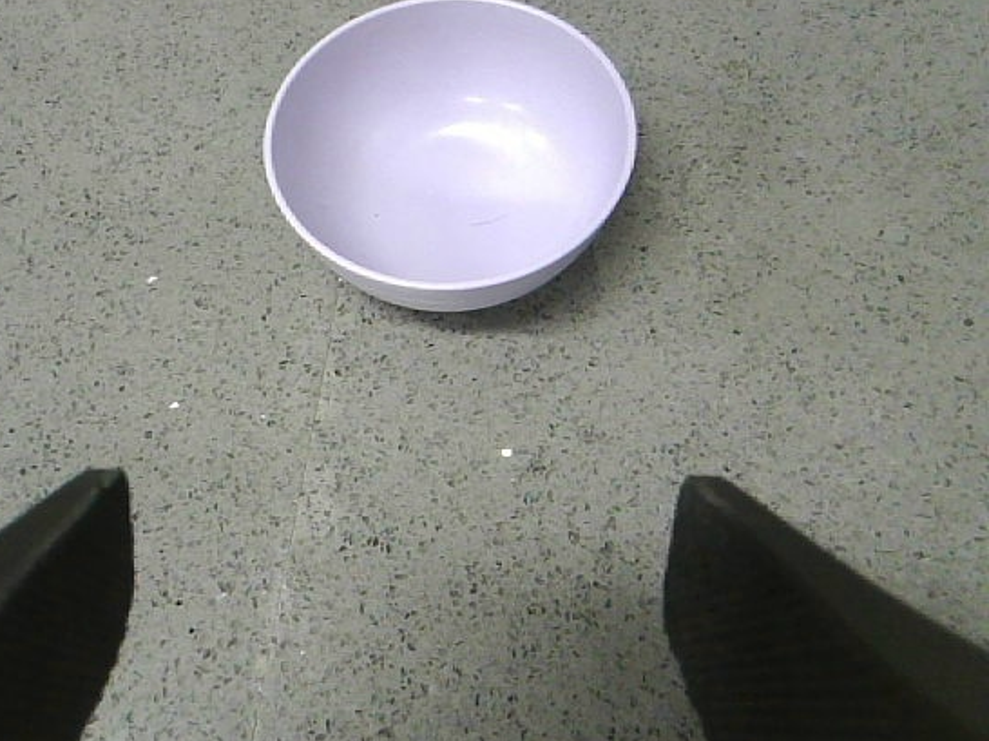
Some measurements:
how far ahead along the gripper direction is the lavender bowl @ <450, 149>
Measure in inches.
10.6
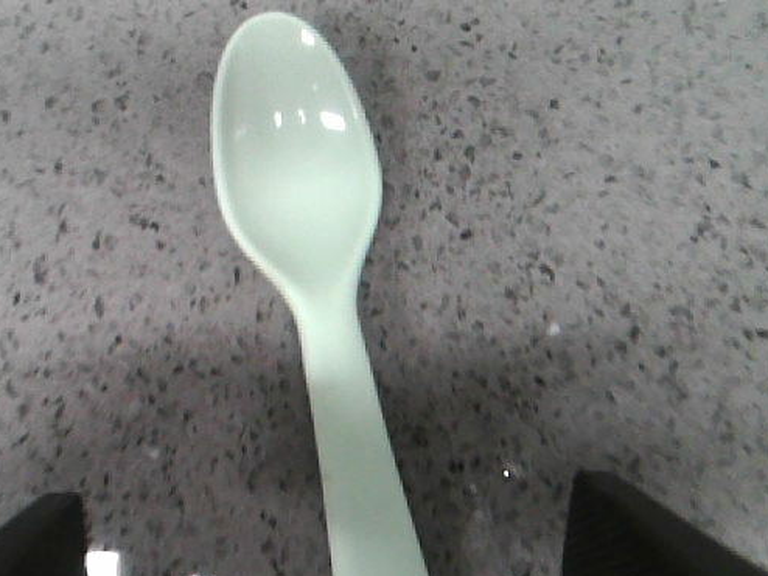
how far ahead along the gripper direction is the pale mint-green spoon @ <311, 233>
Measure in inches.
1.9
